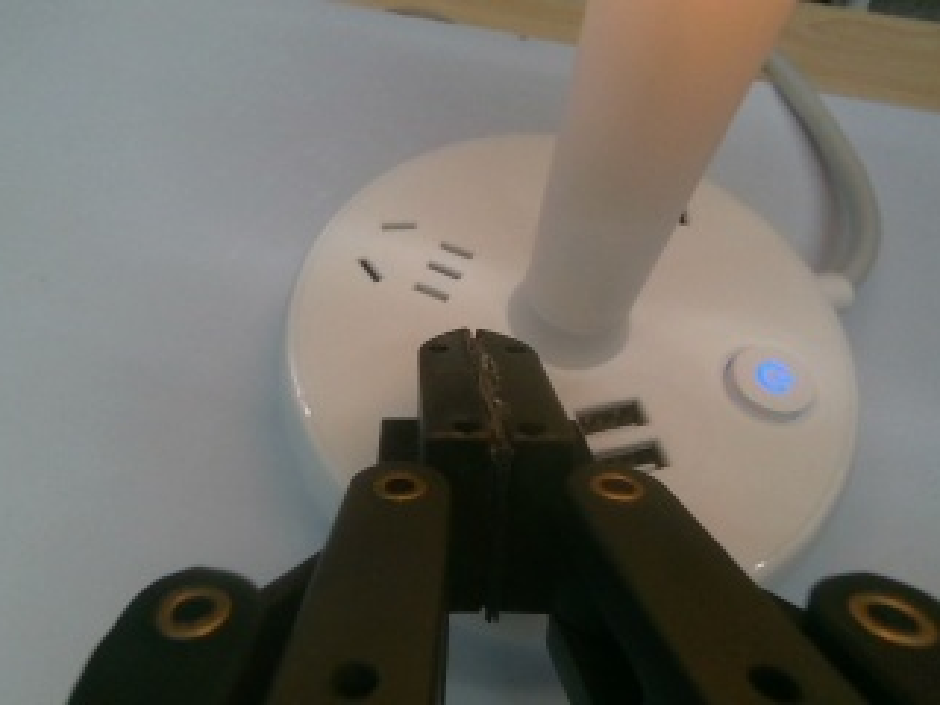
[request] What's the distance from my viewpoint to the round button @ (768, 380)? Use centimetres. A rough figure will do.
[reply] 13 centimetres
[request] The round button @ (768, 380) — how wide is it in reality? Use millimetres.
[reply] 17 millimetres
